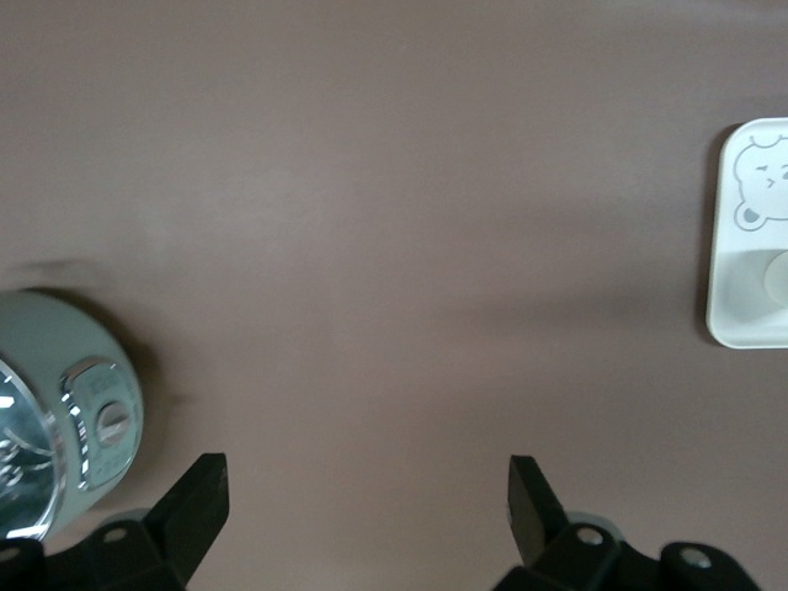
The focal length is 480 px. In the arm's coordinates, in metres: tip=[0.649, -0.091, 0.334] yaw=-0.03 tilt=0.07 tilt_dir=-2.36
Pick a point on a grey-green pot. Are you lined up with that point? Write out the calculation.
Grey-green pot: at (57, 413)
Spot straight below the gripper: (403, 315)
Offset right in the picture ≈ -0.289 m
Offset up in the picture ≈ -0.058 m
Picture right, in the arm's axes = (cos(yaw), sin(yaw)) = (cos(-0.03), sin(-0.03)) = (1.000, -0.030)
Picture up, in the arm's axes = (-sin(yaw), cos(yaw)) = (0.030, 1.000)
Move = offset right × picture right + offset up × picture up = -0.289 × (1.000, -0.030) + (-0.058) × (0.030, 1.000) = (-0.291, -0.049) m
Goal = tip + move = (0.649, -0.091) + (-0.291, -0.049) = (0.358, -0.140) m
Distance to move = √((-0.291)² + (-0.049)²) = 0.295 m
Lined up (within 0.02 m)? 0.295 ≥ 0.02, so no
